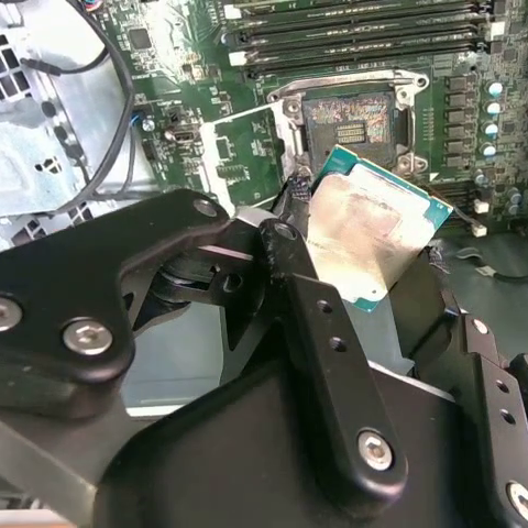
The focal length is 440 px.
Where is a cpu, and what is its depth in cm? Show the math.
Pixel: (360, 226)
Opposite edges: (309, 203), (411, 260)
Apparent size = sqrt((411 - 309)^2 + (260 - 203)^2) = 117 px
Physical size ≈ 4.0 cm
Distance from the camera = focal length * physical size / apparent size = 440 * 4.0 / 117 = 15.0 cm
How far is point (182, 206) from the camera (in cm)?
9.9
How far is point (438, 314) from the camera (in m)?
0.125
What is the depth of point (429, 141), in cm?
29.5
